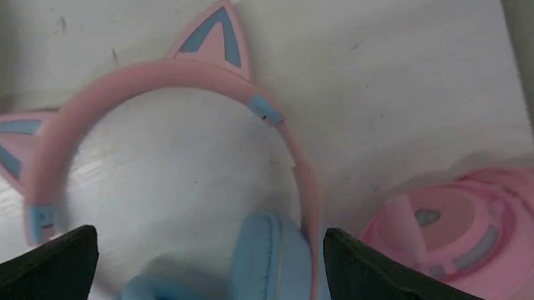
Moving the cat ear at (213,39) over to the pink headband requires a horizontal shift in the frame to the left.
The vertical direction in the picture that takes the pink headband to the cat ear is up.
